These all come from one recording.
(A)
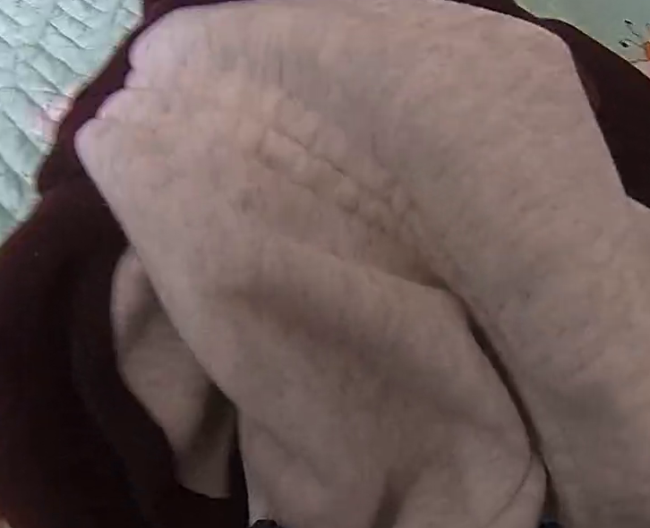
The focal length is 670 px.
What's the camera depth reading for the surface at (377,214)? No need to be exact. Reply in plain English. The surface at (377,214) appears at a camera distance of 126 mm.
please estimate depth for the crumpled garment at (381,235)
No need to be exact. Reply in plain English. The distance from the camera to the crumpled garment at (381,235) is 126 mm.
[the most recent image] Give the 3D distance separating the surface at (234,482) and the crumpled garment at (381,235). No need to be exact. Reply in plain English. The surface at (234,482) and the crumpled garment at (381,235) are 63 mm apart.
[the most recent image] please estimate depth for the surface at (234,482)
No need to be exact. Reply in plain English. The distance from the camera to the surface at (234,482) is 139 mm.
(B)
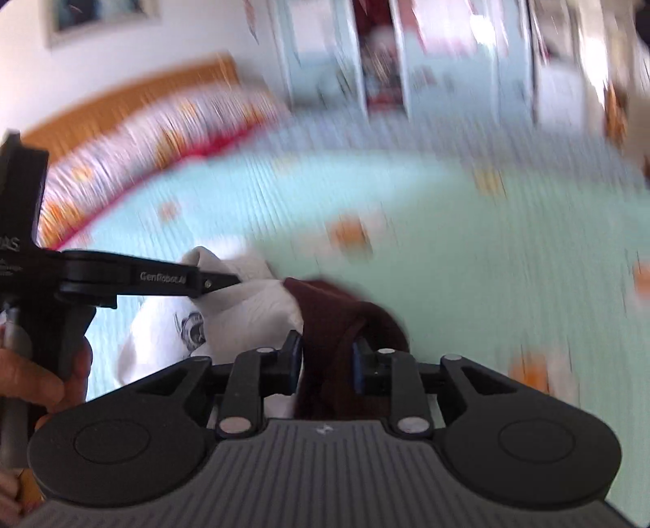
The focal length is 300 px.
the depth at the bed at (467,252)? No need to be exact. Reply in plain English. The bed at (467,252) appears at a camera distance of 456 mm.
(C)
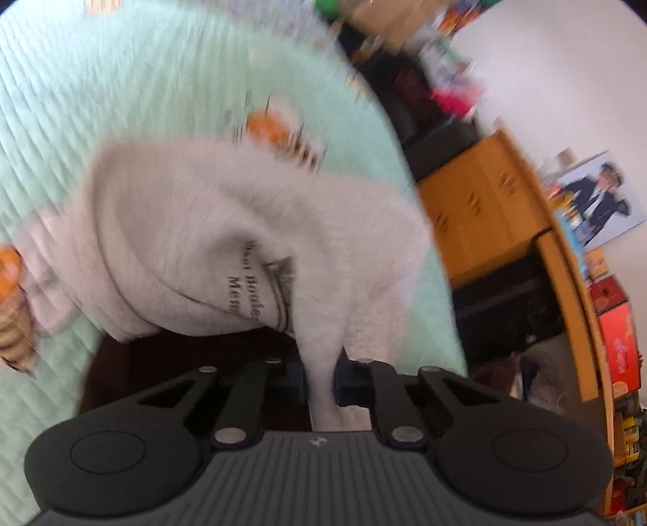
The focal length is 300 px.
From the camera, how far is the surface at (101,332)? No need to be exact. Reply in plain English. The scene depth at the surface at (101,332) is 153 mm.
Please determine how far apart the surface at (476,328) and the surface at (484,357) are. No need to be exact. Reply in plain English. The surface at (476,328) and the surface at (484,357) sit about 179 mm from each other.
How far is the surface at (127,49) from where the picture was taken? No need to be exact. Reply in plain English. Along the camera's viewing axis, the surface at (127,49) is 250 mm out.
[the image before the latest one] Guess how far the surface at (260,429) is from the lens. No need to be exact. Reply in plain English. The surface at (260,429) is at a depth of 56 mm.
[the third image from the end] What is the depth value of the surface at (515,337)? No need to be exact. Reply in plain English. The depth of the surface at (515,337) is 115 mm.
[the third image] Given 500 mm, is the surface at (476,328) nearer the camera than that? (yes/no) No.
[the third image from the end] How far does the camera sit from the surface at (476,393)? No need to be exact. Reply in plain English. The surface at (476,393) appears at a camera distance of 118 mm.
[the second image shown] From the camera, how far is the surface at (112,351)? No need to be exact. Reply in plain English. From the lens, the surface at (112,351) is about 394 mm away.
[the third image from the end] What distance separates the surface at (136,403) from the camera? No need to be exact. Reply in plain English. The surface at (136,403) lies at roughly 138 mm from the camera.
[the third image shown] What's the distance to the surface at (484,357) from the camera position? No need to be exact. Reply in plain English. The estimated depth of the surface at (484,357) from the camera is 1098 mm.
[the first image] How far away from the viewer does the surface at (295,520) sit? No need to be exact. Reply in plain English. The z-distance from the camera to the surface at (295,520) is 122 mm.
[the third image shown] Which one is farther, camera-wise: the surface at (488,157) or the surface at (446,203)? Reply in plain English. Of the surface at (488,157) and the surface at (446,203), the more distant from the viewpoint is the surface at (446,203).
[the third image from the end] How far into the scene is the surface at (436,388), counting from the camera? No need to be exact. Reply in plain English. The estimated depth of the surface at (436,388) from the camera is 119 mm.
